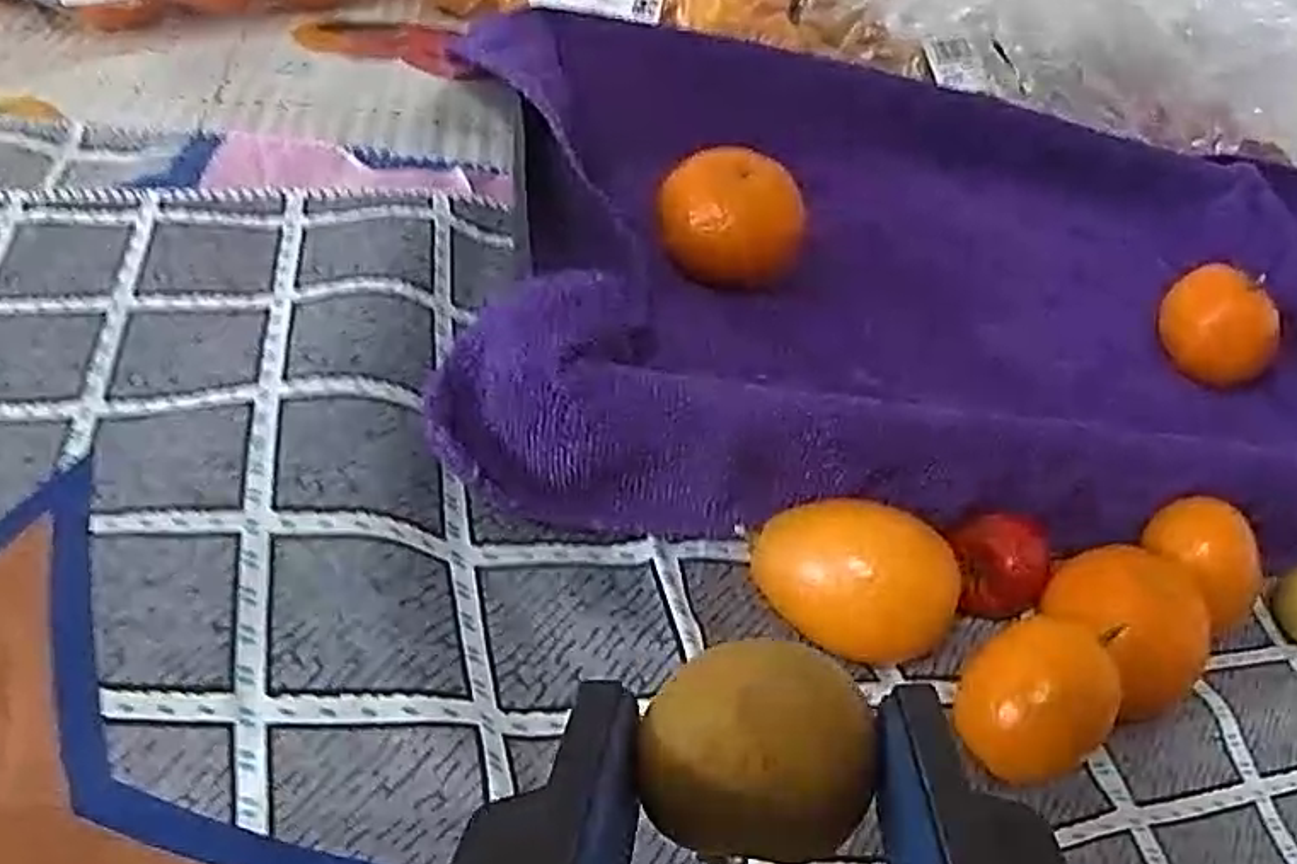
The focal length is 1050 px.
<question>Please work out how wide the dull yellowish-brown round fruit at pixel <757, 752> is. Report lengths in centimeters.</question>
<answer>approx. 2.5 cm</answer>
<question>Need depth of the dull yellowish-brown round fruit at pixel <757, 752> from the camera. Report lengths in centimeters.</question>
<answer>approx. 10.4 cm</answer>
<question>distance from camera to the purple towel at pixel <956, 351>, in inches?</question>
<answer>approx. 11.8 in</answer>
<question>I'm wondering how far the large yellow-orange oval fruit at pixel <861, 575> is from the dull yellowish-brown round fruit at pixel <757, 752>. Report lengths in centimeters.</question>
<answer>approx. 9.7 cm</answer>
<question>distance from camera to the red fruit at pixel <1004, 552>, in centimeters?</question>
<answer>approx. 22.0 cm</answer>
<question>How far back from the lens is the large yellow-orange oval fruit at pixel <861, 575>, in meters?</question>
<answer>approx. 0.198 m</answer>
